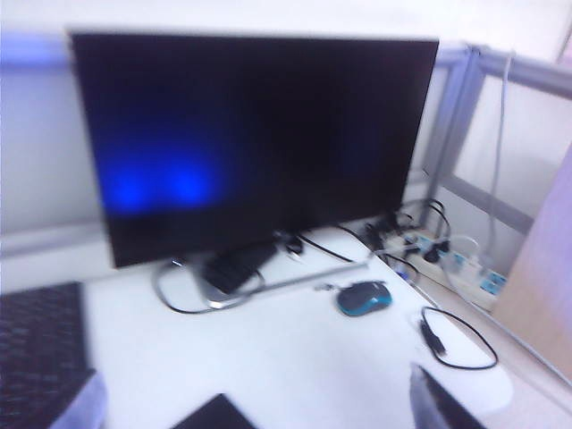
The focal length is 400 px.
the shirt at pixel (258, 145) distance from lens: Not found.
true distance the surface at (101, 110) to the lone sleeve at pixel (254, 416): Not in this picture.
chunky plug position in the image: (431, 335)
